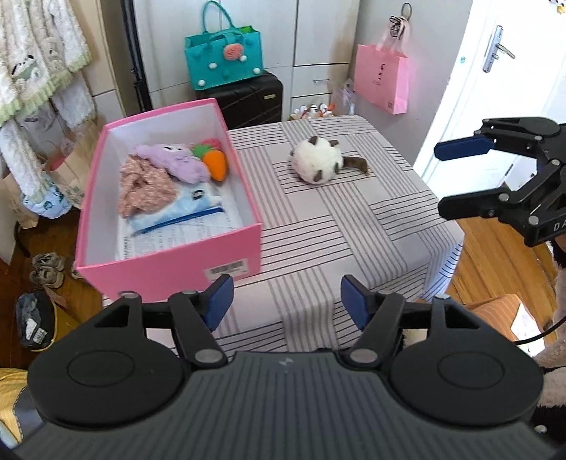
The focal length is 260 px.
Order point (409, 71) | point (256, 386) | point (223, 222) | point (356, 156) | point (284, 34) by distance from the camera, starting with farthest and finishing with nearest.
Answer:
point (284, 34) > point (409, 71) > point (356, 156) > point (223, 222) > point (256, 386)

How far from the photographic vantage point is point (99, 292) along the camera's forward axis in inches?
36.57

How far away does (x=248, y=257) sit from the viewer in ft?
0.96

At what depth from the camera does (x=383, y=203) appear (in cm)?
43.4

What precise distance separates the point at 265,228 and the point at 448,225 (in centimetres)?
32.6

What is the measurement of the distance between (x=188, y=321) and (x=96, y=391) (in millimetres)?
46

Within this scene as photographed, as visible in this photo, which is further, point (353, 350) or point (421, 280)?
point (421, 280)

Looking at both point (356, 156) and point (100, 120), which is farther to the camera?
point (100, 120)

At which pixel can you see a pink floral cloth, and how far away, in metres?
[143,184], 0.338 metres

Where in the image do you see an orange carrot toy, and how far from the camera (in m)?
(216, 163), 0.396 m

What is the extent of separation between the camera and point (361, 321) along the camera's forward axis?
0.354 feet

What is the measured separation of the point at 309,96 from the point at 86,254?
1.37 m

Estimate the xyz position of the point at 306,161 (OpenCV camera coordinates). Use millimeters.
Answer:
(34, -90, 413)

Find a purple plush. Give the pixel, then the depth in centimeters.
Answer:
(177,161), 35.2 centimeters

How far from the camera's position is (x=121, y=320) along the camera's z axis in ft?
0.26

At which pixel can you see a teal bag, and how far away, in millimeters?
(223,58), 846 millimeters

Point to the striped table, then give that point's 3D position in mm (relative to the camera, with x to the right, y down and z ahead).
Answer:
(336, 247), at (74, 43, 375)

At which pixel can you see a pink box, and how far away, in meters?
[169,263], 0.246 meters

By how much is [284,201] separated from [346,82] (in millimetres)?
1194

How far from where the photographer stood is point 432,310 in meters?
0.08

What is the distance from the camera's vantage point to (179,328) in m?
0.07

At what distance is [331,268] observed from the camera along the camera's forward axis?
0.35 metres

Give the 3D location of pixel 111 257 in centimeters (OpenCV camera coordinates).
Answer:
(-24.0, 5.4, 30.6)
